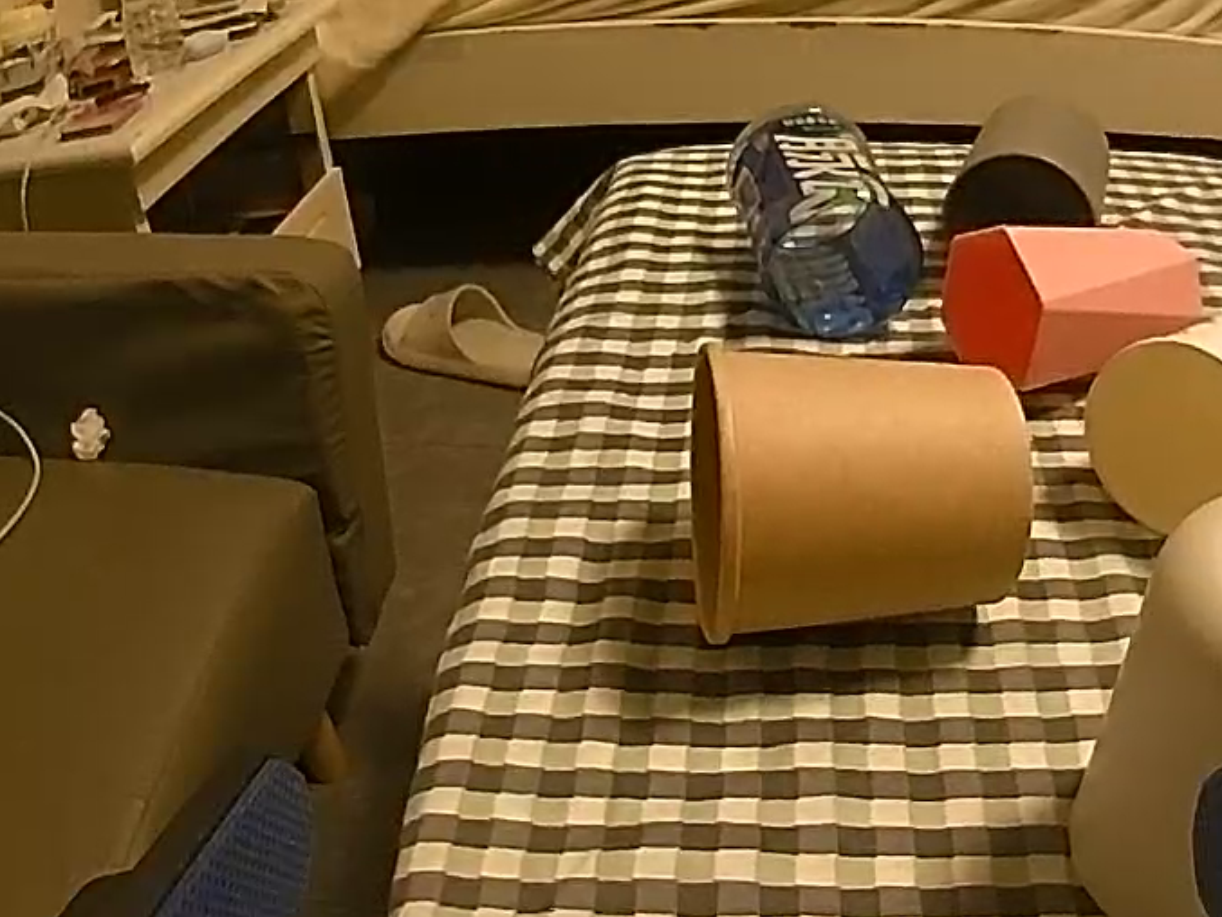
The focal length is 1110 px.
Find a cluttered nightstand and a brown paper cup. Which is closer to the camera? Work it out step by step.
Cluttered nightstand: at (233, 172), depth ≈ 123.3 cm
Brown paper cup: at (856, 490), depth ≈ 28.8 cm
Depths: 28.8 < 123.3
Answer: brown paper cup
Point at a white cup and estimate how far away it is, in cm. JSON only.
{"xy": [1186, 416], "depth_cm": 34.2}
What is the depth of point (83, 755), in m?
0.54
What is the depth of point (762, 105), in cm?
134.4
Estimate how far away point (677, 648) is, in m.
0.33
